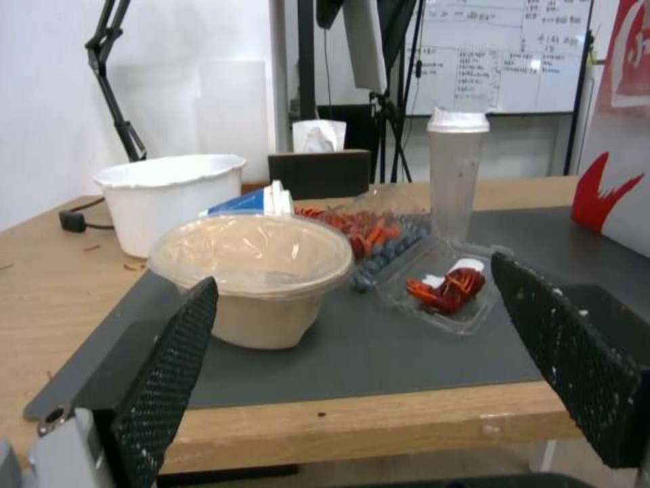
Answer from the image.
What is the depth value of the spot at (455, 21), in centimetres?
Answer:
Around 245.1 cm
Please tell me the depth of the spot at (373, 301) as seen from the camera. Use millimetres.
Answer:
Around 378 mm
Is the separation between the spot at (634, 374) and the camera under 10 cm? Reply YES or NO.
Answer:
YES
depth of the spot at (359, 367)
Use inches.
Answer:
Around 11.4 in
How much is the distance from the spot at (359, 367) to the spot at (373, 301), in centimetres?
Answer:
Around 9.7 cm
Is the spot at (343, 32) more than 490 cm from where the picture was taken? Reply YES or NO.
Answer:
NO
